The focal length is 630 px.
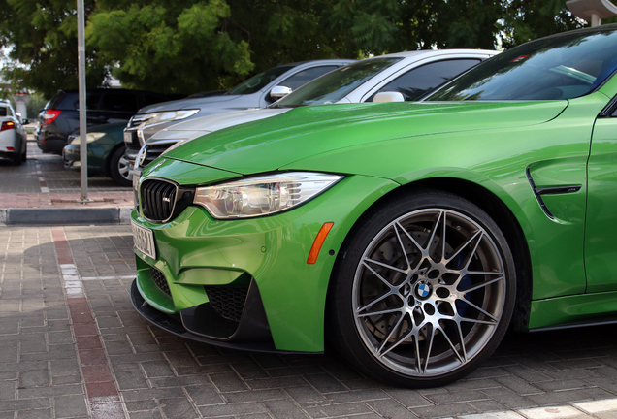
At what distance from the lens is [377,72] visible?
5828 mm

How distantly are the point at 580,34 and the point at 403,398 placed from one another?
231cm

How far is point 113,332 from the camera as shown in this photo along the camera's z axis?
11.6 ft

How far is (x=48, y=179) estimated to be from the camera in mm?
12383

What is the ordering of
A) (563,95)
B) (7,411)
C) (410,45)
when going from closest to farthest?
(7,411) → (563,95) → (410,45)

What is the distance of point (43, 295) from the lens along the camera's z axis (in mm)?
4281

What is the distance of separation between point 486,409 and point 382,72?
3.85 m

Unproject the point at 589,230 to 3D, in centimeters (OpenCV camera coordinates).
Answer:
(124, 9, 277)

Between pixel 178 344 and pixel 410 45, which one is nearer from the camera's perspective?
pixel 178 344

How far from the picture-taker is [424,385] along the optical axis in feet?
9.01

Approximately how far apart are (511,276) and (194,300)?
139 centimetres

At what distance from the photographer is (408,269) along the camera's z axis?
2.69 metres

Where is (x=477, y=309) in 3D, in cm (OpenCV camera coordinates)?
(76, 45, 281)

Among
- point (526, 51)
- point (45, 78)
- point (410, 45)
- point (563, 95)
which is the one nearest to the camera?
point (563, 95)

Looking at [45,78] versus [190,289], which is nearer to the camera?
[190,289]

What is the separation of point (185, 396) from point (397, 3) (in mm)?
9276

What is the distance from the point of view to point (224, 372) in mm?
2941

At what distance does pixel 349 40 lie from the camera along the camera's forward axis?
11328 millimetres

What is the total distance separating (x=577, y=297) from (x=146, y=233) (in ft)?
6.67

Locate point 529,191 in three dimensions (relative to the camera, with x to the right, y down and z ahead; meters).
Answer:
(0.95, -0.08, 2.71)

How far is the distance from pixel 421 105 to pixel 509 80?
1.98ft

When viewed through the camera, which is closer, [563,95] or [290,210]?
[290,210]

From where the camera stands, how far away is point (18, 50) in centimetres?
1767
